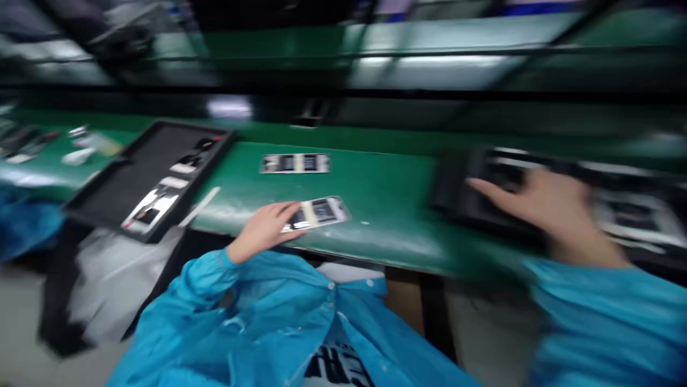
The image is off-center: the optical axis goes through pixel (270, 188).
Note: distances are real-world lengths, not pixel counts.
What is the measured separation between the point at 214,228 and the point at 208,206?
74 millimetres

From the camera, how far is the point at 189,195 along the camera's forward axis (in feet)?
1.40

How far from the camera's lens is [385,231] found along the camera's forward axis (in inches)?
13.09

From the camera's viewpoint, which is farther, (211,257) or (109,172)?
(109,172)

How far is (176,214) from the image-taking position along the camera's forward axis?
0.40 metres

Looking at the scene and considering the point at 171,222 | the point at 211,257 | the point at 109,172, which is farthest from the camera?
the point at 109,172

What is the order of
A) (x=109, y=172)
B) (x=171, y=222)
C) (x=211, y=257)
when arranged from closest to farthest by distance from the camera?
(x=211, y=257) → (x=171, y=222) → (x=109, y=172)

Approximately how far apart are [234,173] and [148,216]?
0.789 feet

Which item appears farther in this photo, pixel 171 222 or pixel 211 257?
pixel 171 222

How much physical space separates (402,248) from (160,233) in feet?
1.68

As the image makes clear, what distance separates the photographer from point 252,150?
0.47 meters

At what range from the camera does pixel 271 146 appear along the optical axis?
1.547 ft

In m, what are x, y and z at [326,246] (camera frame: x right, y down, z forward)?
(0.114, 0.156, 0.338)

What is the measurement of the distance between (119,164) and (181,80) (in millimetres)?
1049

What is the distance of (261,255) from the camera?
52.9cm

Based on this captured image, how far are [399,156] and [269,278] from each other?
52.8 centimetres

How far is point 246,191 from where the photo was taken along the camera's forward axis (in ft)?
1.36

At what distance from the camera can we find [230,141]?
47.4cm

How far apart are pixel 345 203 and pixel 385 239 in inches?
4.54

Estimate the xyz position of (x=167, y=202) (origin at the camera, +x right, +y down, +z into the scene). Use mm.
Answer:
(-248, 43, 401)

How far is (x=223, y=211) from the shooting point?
1.328ft

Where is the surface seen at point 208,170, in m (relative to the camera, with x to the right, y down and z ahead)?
(-0.170, -0.068, 0.460)
